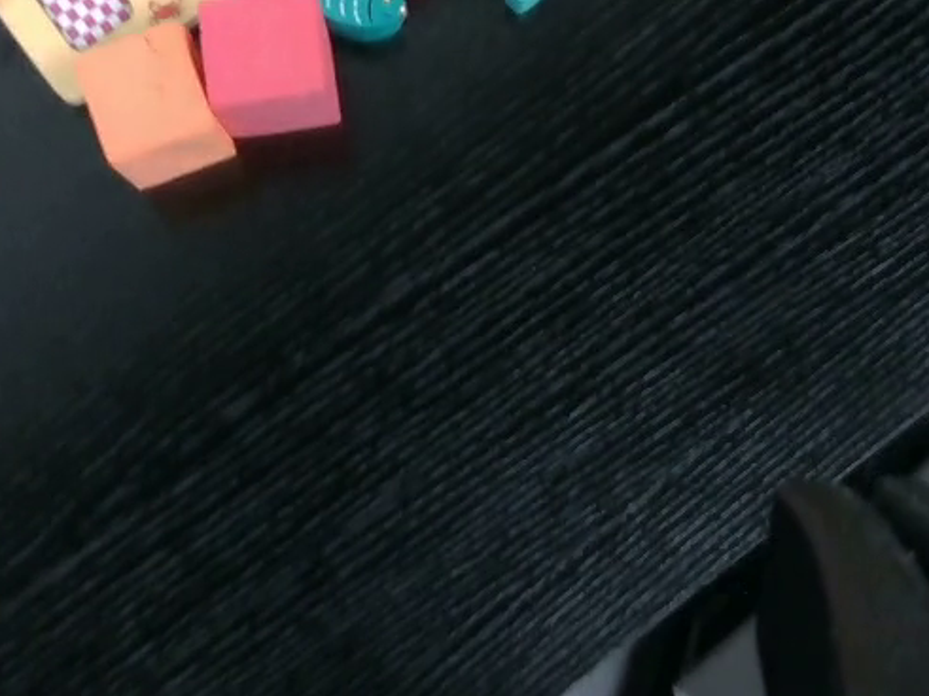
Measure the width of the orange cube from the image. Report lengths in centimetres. 3 centimeters.
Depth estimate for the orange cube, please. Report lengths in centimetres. 36 centimeters.
